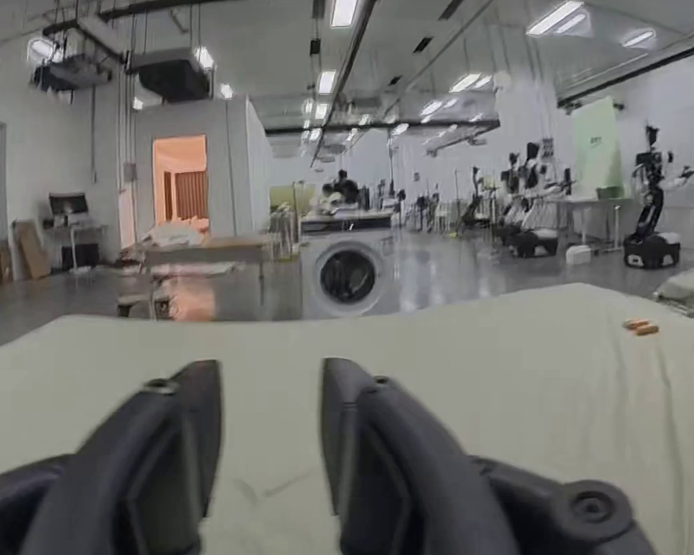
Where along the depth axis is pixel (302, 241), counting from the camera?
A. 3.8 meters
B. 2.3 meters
B
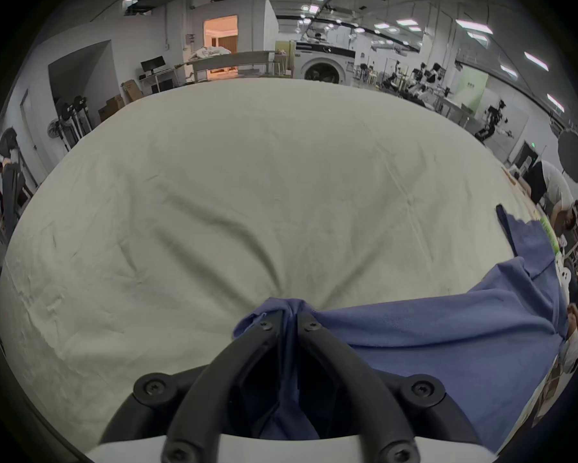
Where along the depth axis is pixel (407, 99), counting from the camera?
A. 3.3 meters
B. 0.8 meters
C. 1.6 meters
A
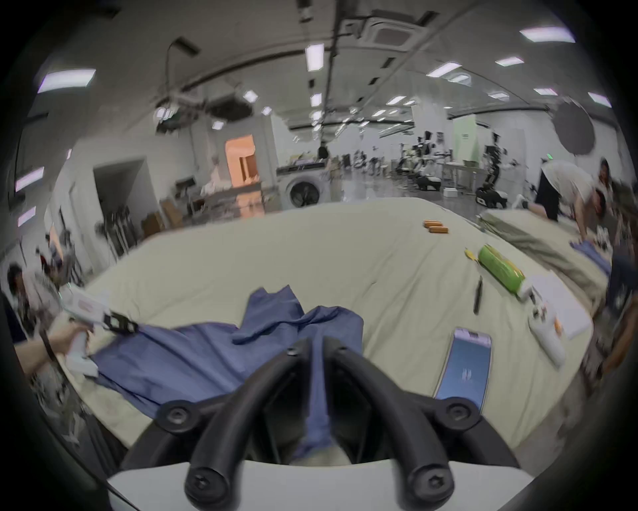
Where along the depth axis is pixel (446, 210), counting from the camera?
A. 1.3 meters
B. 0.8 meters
B
